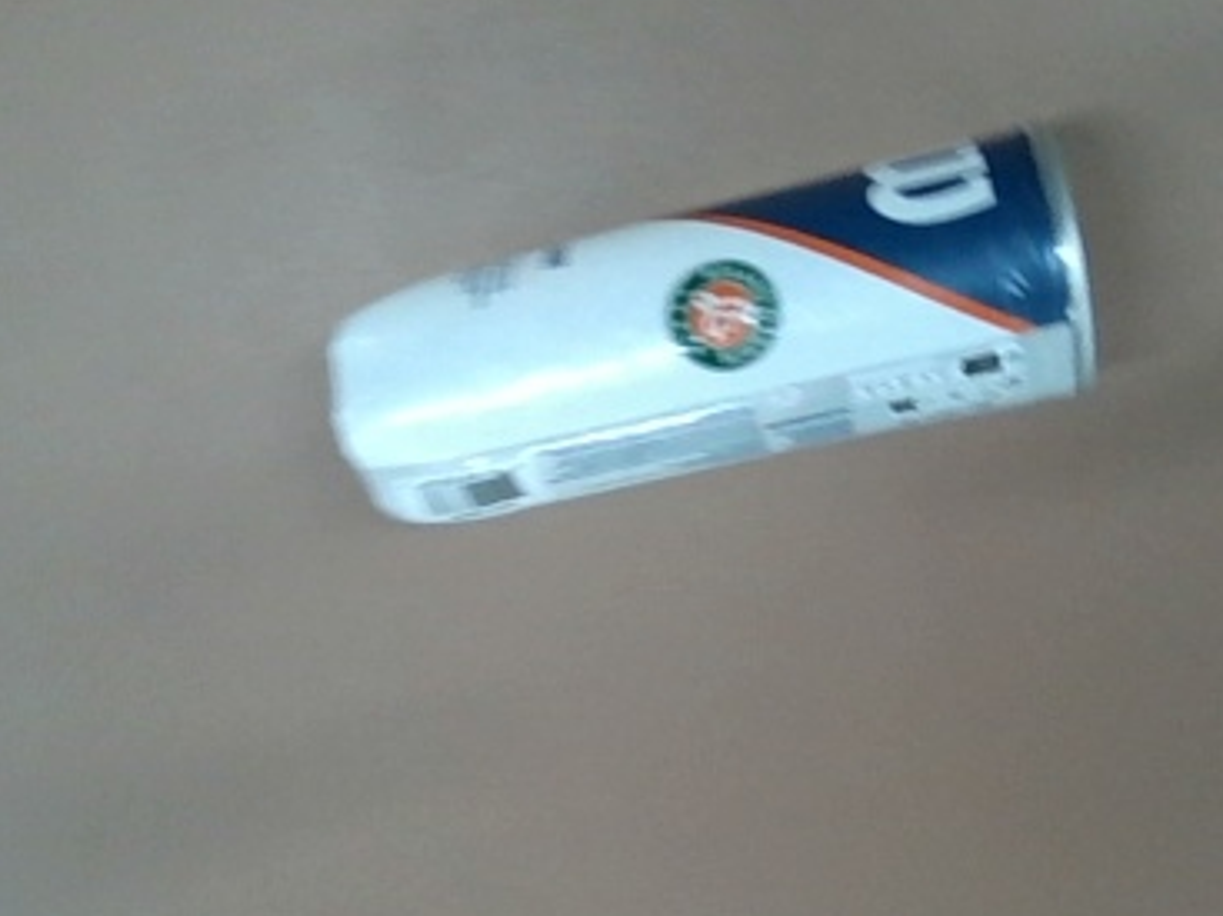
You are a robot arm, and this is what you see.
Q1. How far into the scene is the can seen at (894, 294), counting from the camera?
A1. Approx. 33.4 cm

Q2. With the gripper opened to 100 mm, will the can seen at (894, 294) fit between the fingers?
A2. Yes

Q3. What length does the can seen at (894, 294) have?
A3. Approx. 20.8 cm

